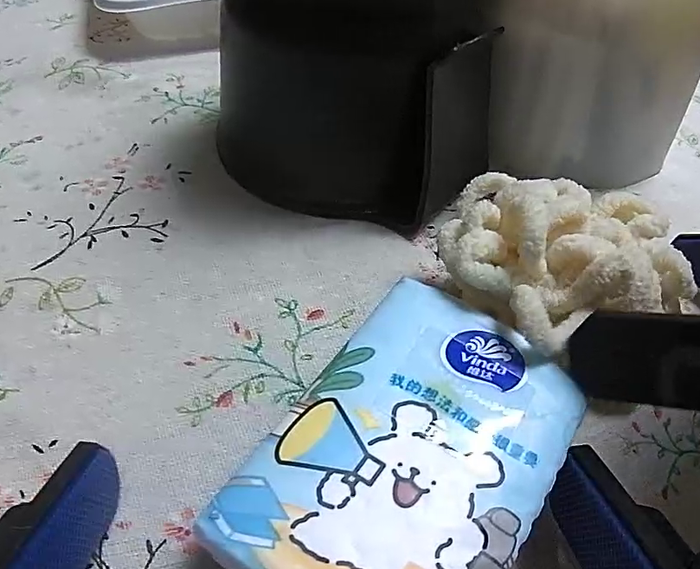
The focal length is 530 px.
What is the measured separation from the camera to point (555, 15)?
0.466 ft

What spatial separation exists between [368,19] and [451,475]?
4.27 inches

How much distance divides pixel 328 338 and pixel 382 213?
48mm

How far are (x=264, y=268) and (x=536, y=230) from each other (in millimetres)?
77

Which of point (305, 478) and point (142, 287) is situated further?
point (142, 287)

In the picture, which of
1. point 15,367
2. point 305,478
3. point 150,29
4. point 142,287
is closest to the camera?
point 305,478

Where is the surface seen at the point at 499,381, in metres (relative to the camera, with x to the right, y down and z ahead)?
(0.031, 0.020, 0.108)

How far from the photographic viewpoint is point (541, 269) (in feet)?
0.368

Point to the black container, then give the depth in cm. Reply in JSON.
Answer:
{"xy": [345, 32], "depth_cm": 12.7}

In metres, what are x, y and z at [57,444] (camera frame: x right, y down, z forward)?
(-0.071, 0.039, 0.112)

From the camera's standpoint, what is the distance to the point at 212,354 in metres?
0.134

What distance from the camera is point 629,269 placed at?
0.106 meters

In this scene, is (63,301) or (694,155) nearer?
(63,301)

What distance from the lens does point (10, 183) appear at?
0.543 feet

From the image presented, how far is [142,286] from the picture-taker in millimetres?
144

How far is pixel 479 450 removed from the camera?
9.8 cm

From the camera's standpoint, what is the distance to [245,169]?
0.556 feet

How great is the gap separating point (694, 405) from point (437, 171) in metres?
0.102
